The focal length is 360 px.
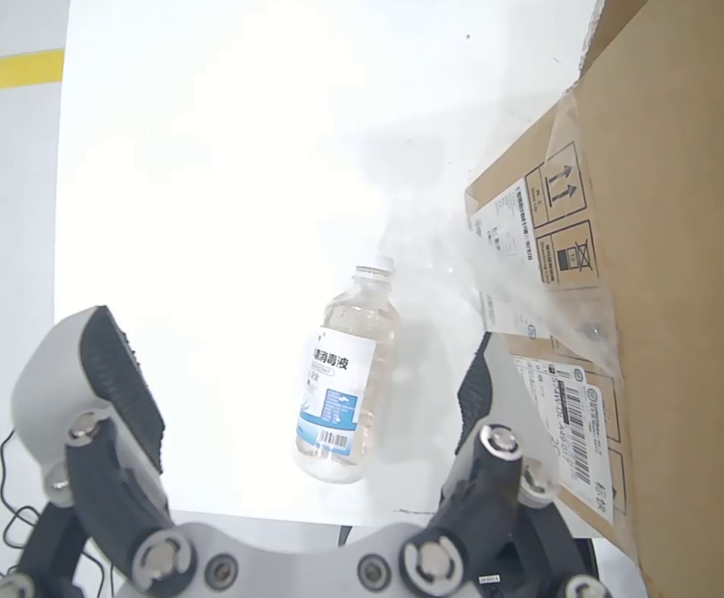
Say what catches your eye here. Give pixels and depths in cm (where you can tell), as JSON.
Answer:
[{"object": "white table", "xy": [225, 106], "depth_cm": 33.6}, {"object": "clear bottle", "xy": [345, 383]}]

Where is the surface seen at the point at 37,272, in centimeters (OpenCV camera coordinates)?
(-91.7, -8.1, 87.4)

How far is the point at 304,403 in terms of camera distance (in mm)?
276

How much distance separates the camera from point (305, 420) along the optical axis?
10.69 inches

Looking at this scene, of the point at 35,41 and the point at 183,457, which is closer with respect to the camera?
the point at 183,457

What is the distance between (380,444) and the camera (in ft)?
1.087

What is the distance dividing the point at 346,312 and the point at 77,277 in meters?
0.277

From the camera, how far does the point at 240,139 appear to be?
336 millimetres

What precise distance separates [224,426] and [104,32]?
419mm

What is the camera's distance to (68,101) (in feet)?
1.060

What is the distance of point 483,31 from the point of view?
0.354 m

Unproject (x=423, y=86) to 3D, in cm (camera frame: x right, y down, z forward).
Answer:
(5.6, -19.6, 35.0)

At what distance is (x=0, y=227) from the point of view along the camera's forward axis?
0.872 meters

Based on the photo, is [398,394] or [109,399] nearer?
[109,399]

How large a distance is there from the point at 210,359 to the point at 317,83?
280 millimetres

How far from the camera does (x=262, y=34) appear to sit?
0.340 meters

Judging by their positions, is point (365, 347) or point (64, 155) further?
point (64, 155)

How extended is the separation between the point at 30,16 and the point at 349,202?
1.399 m
